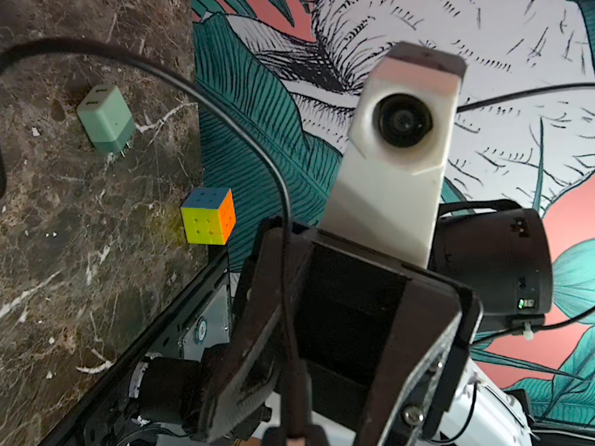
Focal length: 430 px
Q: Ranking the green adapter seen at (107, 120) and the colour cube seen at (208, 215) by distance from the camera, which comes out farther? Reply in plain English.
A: Of the pair the green adapter seen at (107, 120) and the colour cube seen at (208, 215), the one farther out is the colour cube.
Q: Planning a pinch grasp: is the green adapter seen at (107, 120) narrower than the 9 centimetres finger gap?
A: yes
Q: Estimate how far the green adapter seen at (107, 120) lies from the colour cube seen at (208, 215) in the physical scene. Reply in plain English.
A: Taking depth into account, the colour cube seen at (208, 215) and the green adapter seen at (107, 120) are 8.8 inches apart.
